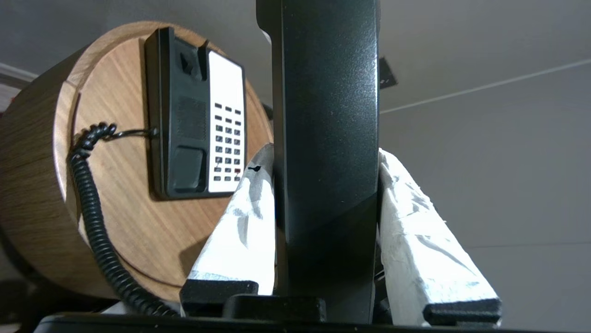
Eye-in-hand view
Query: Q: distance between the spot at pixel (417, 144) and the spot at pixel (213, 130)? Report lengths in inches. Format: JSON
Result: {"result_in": 32}
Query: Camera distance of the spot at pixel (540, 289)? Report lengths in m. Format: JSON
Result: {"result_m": 0.85}
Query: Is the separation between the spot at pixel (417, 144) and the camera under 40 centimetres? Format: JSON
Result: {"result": false}
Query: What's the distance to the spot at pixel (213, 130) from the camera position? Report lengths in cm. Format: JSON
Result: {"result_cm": 42}
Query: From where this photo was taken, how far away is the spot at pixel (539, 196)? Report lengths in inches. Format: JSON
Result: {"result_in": 35}
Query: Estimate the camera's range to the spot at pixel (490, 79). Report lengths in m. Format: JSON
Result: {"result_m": 0.94}
